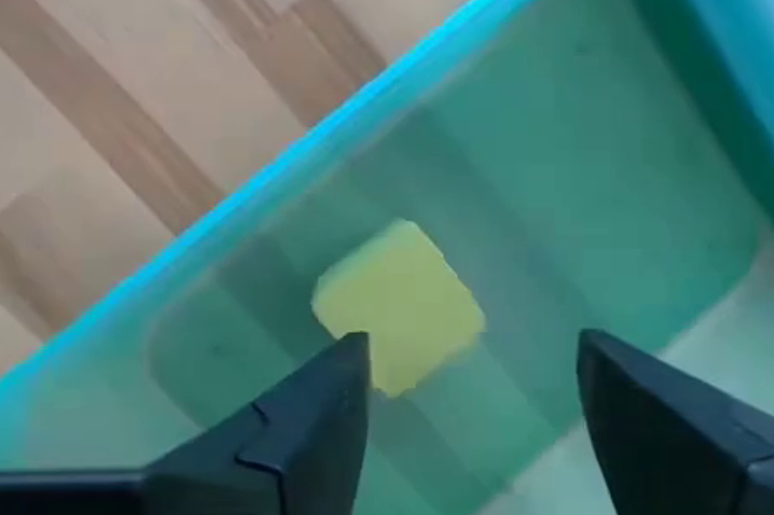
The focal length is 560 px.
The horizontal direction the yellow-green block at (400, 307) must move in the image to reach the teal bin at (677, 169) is right.
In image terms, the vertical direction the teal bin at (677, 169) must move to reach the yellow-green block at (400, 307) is down.
